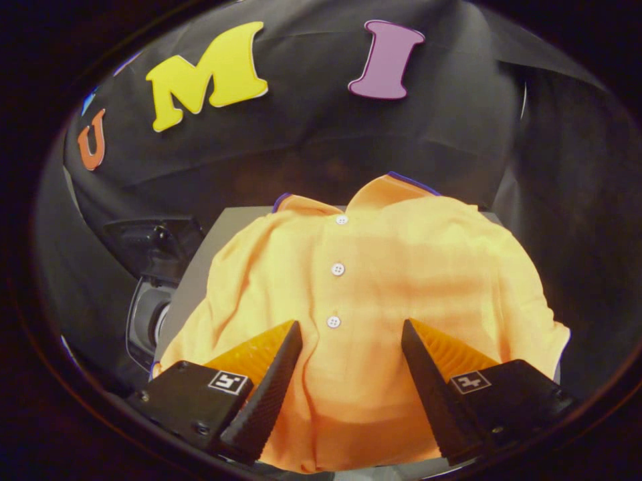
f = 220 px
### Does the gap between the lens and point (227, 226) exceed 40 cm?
no

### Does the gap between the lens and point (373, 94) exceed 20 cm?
yes

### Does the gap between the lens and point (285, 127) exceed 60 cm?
no

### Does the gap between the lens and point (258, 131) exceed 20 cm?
yes

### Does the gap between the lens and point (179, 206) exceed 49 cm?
yes

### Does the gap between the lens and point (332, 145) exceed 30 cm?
yes

